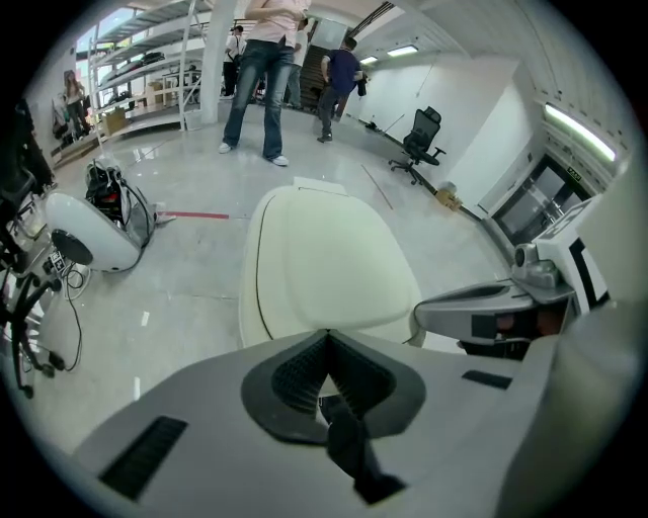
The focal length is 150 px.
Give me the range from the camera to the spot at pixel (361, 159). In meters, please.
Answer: approx. 1.838 meters
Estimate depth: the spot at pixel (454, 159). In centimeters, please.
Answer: approx. 162.1 centimeters
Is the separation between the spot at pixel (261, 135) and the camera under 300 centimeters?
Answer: yes
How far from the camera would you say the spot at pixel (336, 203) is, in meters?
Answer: approx. 0.212 meters
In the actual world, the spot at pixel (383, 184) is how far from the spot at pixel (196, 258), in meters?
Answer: approx. 1.674 meters
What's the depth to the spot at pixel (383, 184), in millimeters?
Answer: approx. 1468 millimeters
